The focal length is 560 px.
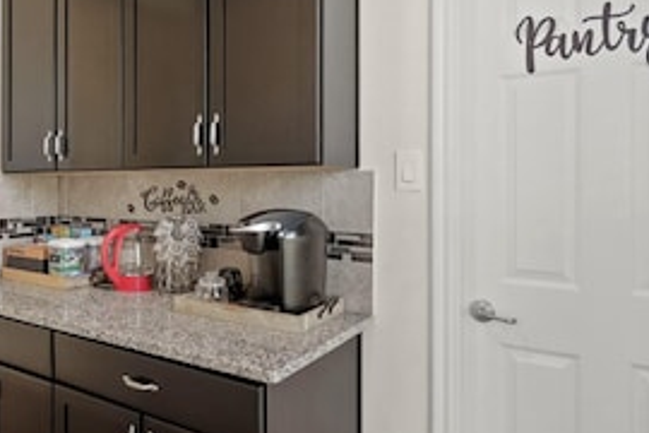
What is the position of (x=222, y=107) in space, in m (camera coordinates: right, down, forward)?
(-0.35, -0.36, 1.79)

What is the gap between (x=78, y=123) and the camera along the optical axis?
6.88 feet

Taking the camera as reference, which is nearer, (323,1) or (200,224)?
(323,1)

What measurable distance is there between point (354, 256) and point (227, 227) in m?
0.55

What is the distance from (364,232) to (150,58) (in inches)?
38.0

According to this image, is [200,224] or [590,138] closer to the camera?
[590,138]

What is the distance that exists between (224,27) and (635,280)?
4.41 ft

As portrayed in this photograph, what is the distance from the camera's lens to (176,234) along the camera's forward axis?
2168 mm

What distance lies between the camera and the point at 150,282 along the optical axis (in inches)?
86.9

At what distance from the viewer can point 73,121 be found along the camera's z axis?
2.11m

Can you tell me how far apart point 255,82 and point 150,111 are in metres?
0.47

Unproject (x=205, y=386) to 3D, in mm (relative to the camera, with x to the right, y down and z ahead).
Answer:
(-323, 428, 1436)

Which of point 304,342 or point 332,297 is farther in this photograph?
point 332,297

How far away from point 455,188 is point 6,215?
1926mm

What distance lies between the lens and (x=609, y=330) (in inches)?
69.2

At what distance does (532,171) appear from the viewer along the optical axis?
1.79 meters

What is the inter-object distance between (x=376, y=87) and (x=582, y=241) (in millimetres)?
723

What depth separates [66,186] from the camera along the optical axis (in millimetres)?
2641

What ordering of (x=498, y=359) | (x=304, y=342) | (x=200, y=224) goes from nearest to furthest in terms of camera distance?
(x=304, y=342) → (x=498, y=359) → (x=200, y=224)

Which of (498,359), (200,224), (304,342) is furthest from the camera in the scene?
(200,224)

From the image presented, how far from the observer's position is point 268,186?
2.11 m

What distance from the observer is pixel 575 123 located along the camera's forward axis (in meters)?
1.74

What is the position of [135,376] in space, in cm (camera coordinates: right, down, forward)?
(-55, 45, 154)
